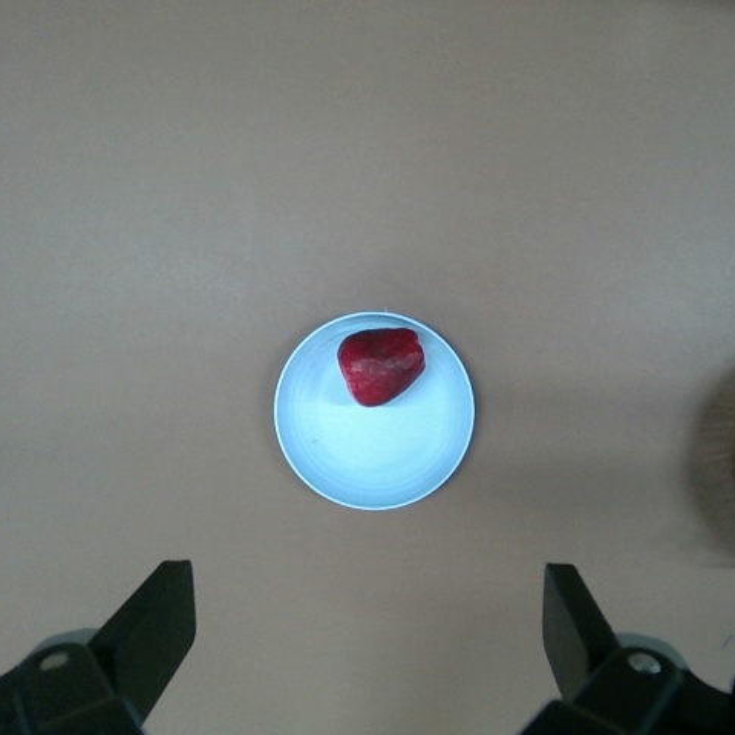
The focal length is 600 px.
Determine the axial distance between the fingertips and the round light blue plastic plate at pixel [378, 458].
Around 44.0 centimetres.
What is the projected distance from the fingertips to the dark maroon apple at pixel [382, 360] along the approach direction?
Around 37.7 centimetres.
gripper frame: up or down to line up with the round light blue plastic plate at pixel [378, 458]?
Down.
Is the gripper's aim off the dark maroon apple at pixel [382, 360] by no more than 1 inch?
No.
